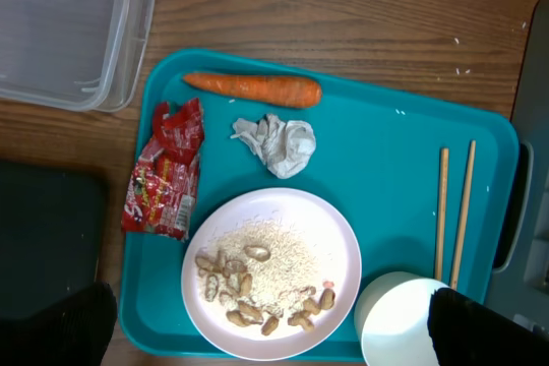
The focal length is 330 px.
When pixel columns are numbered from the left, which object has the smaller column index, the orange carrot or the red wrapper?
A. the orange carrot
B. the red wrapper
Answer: B. the red wrapper
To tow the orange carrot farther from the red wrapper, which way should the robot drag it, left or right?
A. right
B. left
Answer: A. right
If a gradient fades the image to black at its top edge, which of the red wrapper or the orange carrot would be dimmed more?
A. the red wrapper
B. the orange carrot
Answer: B. the orange carrot
